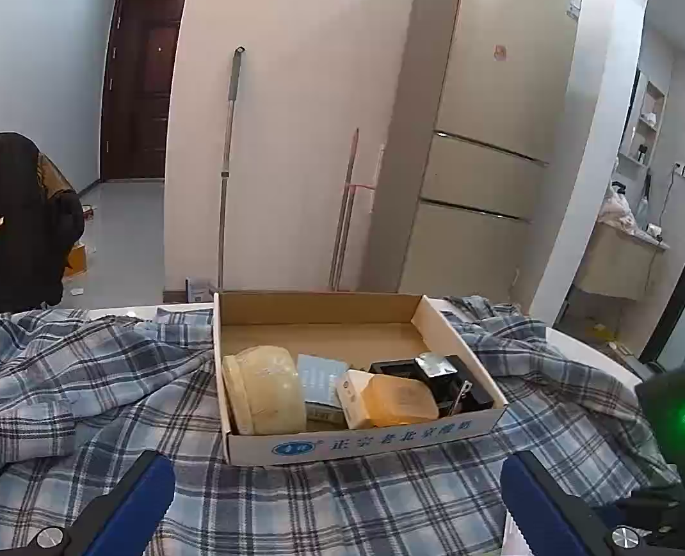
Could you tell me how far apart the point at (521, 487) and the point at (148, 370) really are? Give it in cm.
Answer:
32.2 cm.
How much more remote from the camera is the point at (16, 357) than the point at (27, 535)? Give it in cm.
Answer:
12.3 cm.
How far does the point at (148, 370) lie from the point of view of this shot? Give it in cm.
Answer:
31.6 cm.
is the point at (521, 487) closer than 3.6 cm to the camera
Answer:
No.
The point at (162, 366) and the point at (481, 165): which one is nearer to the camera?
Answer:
The point at (162, 366).
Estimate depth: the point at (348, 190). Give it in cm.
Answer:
151.9 cm.
